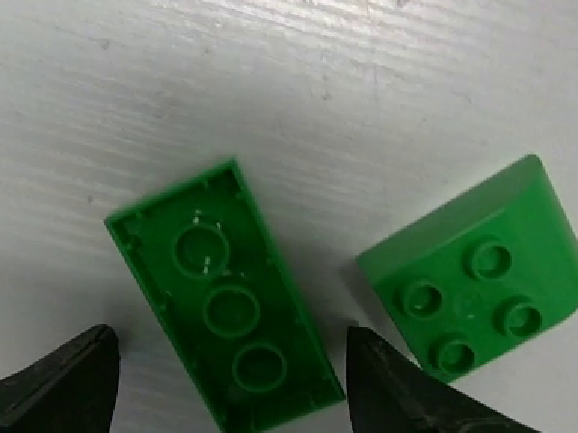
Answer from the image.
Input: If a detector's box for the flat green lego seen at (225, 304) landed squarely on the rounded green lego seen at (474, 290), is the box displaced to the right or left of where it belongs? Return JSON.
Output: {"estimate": "right"}
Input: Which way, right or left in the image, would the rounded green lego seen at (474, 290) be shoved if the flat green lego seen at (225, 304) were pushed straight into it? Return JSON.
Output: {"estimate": "right"}
